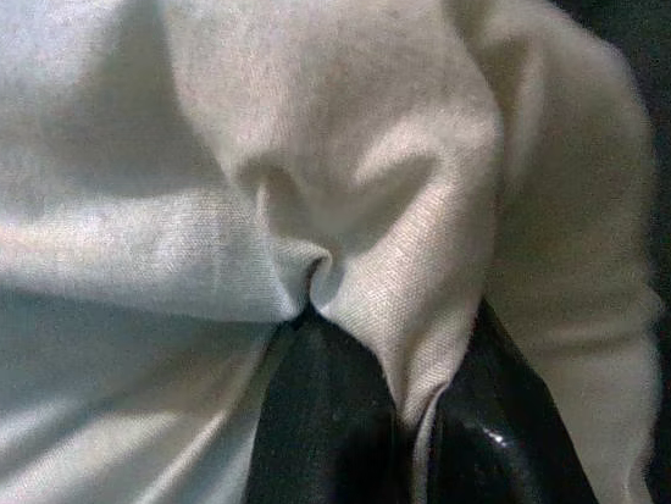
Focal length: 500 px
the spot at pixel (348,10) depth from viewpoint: 61 mm
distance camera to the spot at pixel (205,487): 81 mm
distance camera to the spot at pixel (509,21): 66 mm
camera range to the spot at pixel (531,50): 67 mm
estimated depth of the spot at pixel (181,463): 82 mm
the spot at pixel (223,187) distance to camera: 67 mm
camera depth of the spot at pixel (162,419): 83 mm
